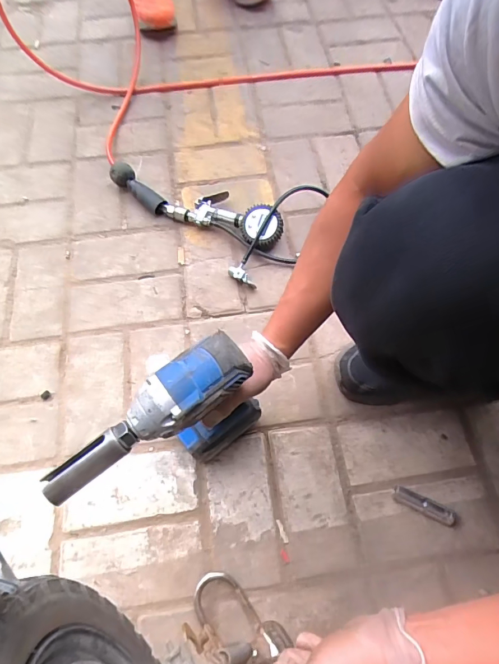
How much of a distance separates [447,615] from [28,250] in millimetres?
774

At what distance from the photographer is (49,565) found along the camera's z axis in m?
0.52

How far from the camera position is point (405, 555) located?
518mm

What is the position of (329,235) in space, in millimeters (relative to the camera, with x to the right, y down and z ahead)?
(83, -100, 414)

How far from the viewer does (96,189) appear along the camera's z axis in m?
0.77

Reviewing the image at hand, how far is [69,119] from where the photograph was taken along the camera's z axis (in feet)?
2.74

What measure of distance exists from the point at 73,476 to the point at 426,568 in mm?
448

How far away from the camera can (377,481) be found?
1.841 feet

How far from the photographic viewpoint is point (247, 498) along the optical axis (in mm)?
551

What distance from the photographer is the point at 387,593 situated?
0.51 meters

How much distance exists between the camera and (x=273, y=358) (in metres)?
0.46

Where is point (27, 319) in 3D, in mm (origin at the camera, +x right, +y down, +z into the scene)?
(-371, -20, 667)

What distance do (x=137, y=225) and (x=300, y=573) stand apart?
611 mm

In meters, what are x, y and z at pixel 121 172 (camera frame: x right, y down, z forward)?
(-0.235, -0.293, 0.735)

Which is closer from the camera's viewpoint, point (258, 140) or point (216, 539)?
point (216, 539)

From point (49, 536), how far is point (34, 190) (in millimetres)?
608

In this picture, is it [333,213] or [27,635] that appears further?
[333,213]

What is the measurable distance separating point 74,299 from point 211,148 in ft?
1.32

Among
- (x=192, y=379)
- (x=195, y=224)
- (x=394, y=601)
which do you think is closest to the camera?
(x=192, y=379)

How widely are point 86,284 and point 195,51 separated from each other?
1.971 feet

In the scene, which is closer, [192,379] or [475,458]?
[192,379]

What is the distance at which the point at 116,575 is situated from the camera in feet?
1.69

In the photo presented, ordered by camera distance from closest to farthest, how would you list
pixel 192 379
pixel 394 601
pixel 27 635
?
pixel 27 635
pixel 192 379
pixel 394 601
